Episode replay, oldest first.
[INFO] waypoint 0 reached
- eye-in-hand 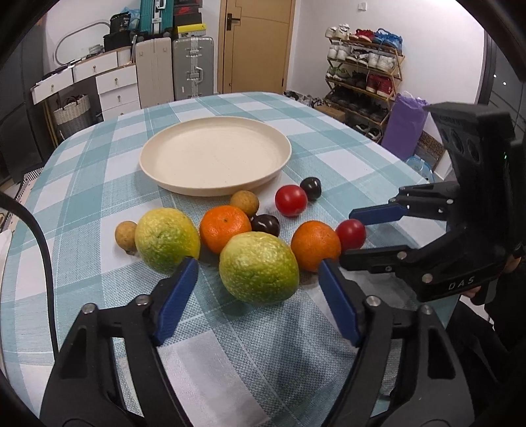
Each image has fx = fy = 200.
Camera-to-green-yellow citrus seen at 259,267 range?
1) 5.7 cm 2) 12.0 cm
2
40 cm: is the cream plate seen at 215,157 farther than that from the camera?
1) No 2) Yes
1
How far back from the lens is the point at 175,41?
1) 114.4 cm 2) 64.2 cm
1
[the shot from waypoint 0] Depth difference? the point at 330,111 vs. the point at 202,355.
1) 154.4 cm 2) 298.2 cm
1
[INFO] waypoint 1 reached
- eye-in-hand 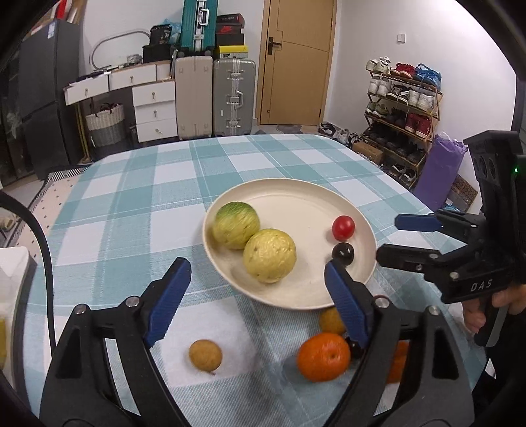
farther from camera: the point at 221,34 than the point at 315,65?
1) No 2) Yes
1
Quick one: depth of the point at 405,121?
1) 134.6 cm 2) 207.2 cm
1
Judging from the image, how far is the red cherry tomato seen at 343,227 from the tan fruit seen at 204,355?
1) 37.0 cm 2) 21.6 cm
2
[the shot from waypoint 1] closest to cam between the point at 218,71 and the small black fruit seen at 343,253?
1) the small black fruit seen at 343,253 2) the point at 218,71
1
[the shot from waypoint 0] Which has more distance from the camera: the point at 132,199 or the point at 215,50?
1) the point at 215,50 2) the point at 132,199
1
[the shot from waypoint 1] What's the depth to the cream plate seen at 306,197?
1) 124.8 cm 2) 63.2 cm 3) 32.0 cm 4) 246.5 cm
3
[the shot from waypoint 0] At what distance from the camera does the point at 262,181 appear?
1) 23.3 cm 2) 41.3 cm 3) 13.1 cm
1
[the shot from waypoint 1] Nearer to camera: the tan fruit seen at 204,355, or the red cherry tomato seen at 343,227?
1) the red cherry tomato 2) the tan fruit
2
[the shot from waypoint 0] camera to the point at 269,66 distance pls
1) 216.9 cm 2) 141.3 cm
1
